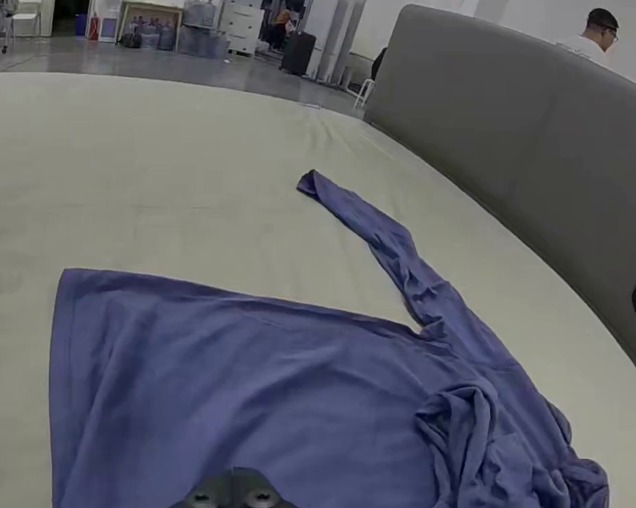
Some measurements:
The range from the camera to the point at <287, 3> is 667.9 centimeters.
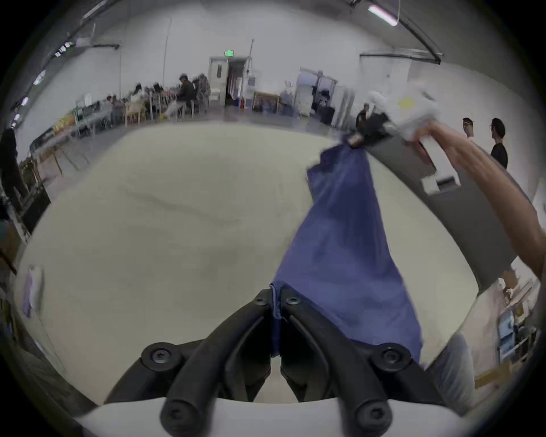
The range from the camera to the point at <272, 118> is 454.7 centimeters.
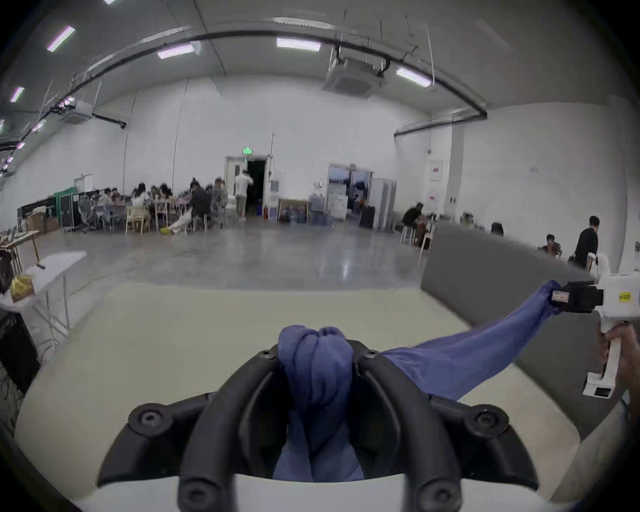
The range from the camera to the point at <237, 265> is 272.3 centimeters.
